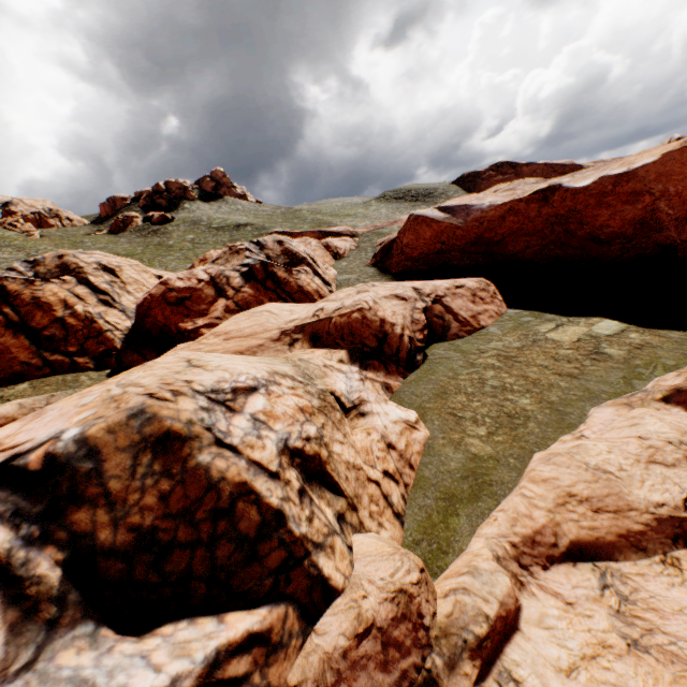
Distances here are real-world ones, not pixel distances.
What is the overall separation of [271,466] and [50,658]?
13.6ft

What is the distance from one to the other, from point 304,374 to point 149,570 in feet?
22.3

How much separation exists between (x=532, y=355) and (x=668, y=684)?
14787 mm

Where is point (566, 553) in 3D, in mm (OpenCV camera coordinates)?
(5299, 4993, 8172)

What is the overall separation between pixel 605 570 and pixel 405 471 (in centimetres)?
590

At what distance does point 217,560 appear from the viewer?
6.38 meters

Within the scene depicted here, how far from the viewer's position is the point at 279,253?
97.6ft

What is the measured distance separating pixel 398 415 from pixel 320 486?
6557 mm

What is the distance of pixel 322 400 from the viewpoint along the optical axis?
10992 mm

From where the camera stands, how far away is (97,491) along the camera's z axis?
250 inches

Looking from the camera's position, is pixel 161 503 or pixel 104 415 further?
pixel 104 415

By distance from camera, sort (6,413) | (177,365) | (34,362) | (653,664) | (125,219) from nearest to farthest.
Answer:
(653,664), (177,365), (6,413), (34,362), (125,219)

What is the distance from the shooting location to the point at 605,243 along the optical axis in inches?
1069

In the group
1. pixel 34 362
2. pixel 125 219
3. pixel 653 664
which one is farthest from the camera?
pixel 125 219

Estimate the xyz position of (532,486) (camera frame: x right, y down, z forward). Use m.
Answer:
(5.22, 3.95, 9.46)

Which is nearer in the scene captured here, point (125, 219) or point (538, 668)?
point (538, 668)

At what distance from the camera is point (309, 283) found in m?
28.6

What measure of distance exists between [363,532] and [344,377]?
24.1 feet

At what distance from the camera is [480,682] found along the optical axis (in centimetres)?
629

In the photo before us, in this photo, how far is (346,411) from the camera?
46.8 feet

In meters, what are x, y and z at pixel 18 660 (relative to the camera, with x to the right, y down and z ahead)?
(-4.45, 4.35, 4.71)

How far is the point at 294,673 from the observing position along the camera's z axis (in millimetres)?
5832

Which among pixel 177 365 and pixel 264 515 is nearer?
pixel 264 515
